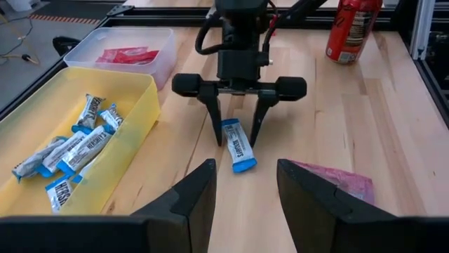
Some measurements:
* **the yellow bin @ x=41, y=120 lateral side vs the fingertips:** left
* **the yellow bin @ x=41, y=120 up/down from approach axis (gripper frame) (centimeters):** 5.9 down
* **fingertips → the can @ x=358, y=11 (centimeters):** 38.8
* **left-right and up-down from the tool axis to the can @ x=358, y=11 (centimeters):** 20.2 right and 10.9 up
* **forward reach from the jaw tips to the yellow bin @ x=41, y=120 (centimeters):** 25.8
